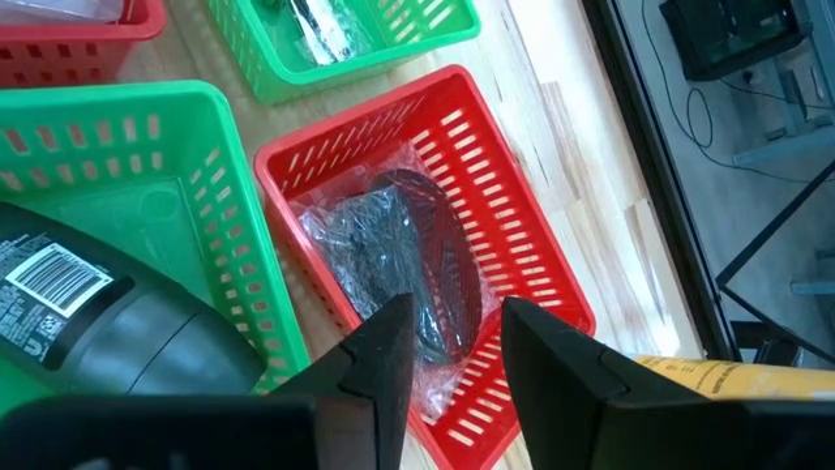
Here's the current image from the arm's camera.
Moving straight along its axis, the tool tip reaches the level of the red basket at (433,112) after 13 centimeters.
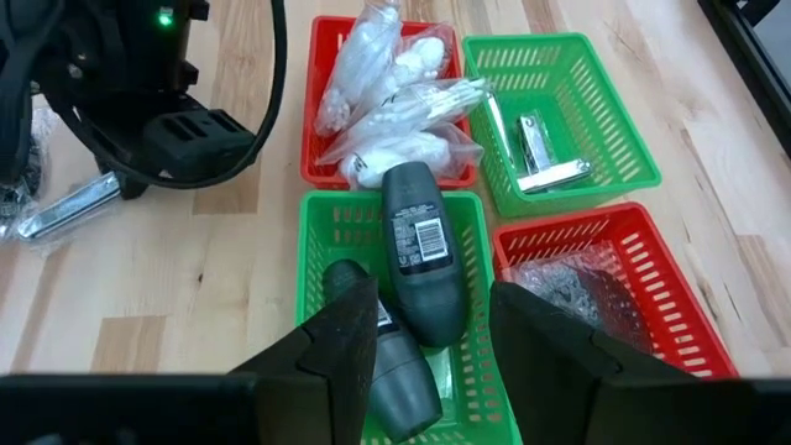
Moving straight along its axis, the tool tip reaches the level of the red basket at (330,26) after 26 centimeters.
